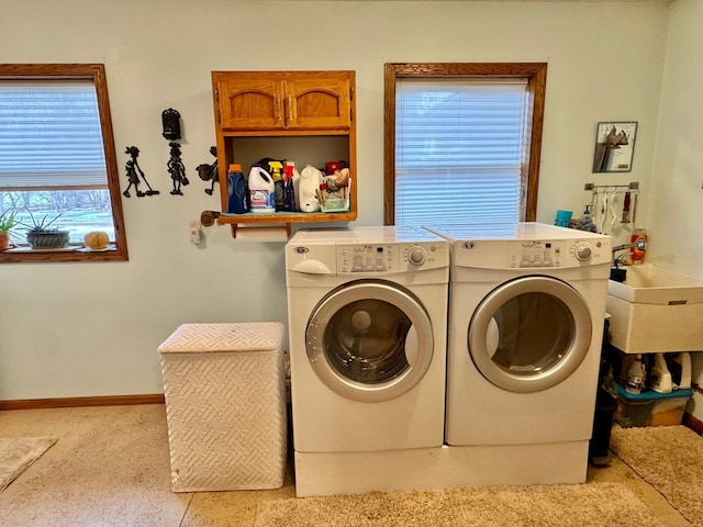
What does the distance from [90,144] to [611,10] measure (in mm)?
3022

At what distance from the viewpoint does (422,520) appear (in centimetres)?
162

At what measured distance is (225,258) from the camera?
238 centimetres

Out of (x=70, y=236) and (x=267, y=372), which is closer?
(x=267, y=372)

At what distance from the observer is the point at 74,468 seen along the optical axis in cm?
196

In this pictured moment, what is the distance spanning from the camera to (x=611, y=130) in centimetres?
234

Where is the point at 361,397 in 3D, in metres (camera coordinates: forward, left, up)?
(1.66, -0.04, -0.56)

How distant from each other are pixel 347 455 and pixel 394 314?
2.15 feet

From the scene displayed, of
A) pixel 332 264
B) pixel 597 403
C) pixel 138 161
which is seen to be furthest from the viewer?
pixel 138 161

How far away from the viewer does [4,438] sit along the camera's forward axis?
218 cm

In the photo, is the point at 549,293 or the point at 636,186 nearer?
the point at 549,293

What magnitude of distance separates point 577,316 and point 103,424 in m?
2.55

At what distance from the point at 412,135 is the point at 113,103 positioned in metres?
1.68

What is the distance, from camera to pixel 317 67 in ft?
7.19

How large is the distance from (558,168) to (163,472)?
2698mm

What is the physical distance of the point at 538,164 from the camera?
2.36 meters

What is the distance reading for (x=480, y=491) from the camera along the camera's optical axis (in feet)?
5.84

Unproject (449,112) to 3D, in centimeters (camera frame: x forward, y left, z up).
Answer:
(236, -58, 89)

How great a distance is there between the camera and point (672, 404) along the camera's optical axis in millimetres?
2213

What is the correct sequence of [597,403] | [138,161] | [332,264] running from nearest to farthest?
[332,264]
[597,403]
[138,161]

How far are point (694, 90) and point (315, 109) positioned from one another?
2.02m

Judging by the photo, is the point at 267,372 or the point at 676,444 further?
the point at 676,444

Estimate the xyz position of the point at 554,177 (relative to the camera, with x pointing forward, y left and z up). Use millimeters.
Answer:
(2387, -1211, 515)
